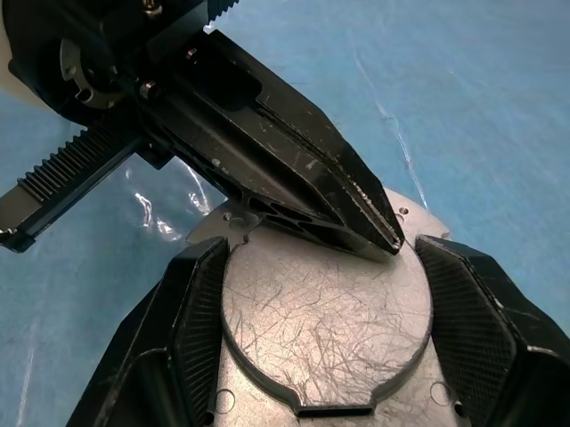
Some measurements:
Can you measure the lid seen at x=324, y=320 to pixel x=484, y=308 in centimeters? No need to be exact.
Around 3 cm.
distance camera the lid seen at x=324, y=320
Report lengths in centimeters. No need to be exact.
Around 8 cm.
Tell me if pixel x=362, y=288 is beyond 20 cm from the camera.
Nope.
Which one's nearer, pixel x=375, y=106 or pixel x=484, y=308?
Pixel x=484, y=308.
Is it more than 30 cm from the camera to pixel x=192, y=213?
Nope.
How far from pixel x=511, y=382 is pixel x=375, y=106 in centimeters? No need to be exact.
Around 17 cm.
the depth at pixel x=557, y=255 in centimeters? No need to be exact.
Around 15 cm.
